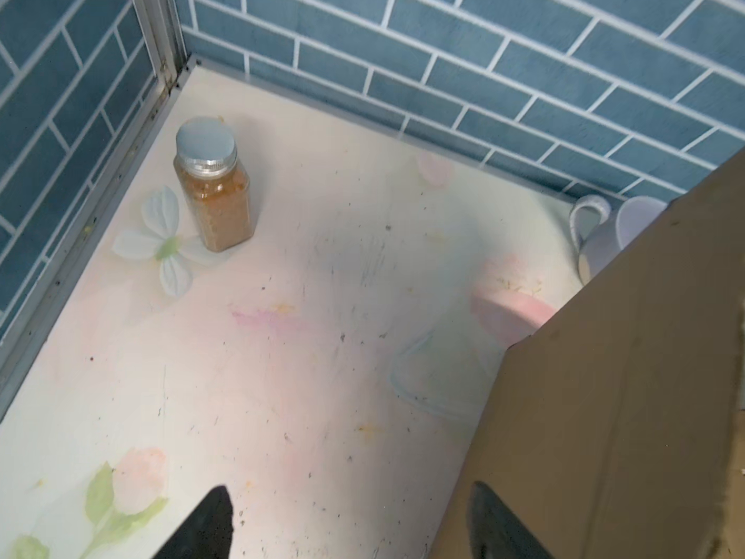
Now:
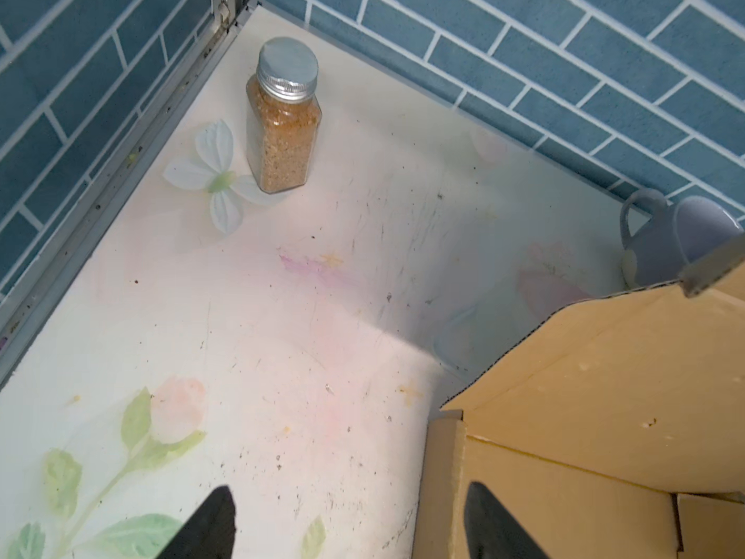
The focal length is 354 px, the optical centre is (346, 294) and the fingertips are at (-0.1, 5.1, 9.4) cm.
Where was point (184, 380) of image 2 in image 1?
[144, 450]
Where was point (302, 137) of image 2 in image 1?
[233, 202]
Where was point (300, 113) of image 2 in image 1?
[225, 183]
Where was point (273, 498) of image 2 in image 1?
[238, 555]
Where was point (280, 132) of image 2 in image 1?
[210, 202]
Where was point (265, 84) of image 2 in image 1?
[184, 165]
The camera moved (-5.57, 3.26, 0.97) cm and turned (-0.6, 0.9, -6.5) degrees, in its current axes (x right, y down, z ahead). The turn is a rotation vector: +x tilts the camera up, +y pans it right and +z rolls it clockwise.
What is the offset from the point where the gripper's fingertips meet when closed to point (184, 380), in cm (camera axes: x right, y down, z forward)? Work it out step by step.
Match in image 1: (144, 450)
Lens distortion: small
Without the rotation = (144, 450) rotated by (0.6, -0.9, 6.5) degrees = (121, 423)
Shift in x = 121 - 184 = -63 px
Pixels from centre = 121 - 346 = -225 px
Depth = (focal length · move right - pixels from centre · move ahead) / shift = (354 · (-5.57) - (-225) · 0.97) / (-63) = (-1971.78 - (-218.25)) / (-63) = -1753.53 / (-63) = 27.8 cm
Right of the camera ≈ -12.6 cm
Down from the camera ≈ 6.3 cm
Offset = (right, down, depth) - fingertips = (-12.6, 6.3, 27.8) - (-0.1, 5.1, 9.4) = (-12.5, 1.2, 18.4) cm
Between the fingers? no
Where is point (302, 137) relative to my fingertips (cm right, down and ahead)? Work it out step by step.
Match in image 1: (233, 202)
Lens distortion: small
Without the rotation = (233, 202) rotated by (0.6, -0.9, 6.5) degrees = (238, 185)
Shift in x = 238 - 302 = -64 px
Pixels from centre = 238 - 346 = -108 px
Depth = (focal length · move right - pixels from centre · move ahead) / shift = (354 · (-5.57) - (-108) · 0.97) / (-64) = (-1971.78 - (-104.76)) / (-64) = -1867.02 / (-64) = 29.2 cm
Right of the camera ≈ -3.6 cm
Down from the camera ≈ -12.1 cm
Offset = (right, down, depth) - fingertips = (-3.6, -12.1, 29.2) - (-0.1, 5.1, 9.4) = (-3.5, -17.2, 19.8) cm
Between the fingers? no
